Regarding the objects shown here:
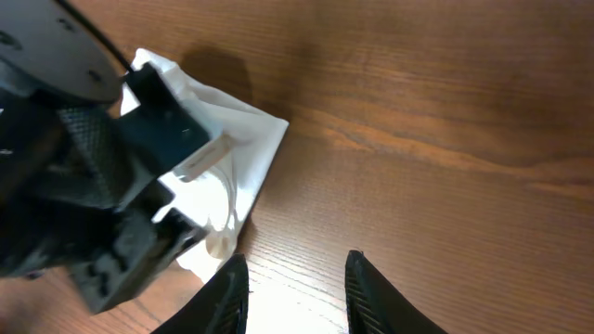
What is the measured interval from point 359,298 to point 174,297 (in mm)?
338

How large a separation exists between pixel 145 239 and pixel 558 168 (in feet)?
1.099

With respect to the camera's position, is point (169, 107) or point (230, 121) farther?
point (230, 121)

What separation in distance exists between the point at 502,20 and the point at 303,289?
1.096 feet

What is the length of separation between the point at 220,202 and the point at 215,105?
11.7 centimetres

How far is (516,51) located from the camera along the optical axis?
28.5 cm

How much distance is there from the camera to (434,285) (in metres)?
0.280

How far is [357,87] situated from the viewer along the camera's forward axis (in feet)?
1.059

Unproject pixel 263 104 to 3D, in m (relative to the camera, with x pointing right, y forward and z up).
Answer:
(-0.036, 0.350, 0.071)

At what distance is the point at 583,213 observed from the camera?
10.07 inches

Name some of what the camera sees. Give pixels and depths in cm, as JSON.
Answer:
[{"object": "white garment", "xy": [248, 139], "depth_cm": 34.7}]

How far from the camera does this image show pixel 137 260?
0.552 feet

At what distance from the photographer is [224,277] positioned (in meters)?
0.075

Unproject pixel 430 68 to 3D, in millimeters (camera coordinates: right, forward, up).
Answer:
(138, 305, 99)

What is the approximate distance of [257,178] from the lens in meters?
0.340

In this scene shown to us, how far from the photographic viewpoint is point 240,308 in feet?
0.276

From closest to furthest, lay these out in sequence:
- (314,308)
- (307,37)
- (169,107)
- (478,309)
(169,107)
(478,309)
(314,308)
(307,37)

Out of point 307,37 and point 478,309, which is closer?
point 478,309
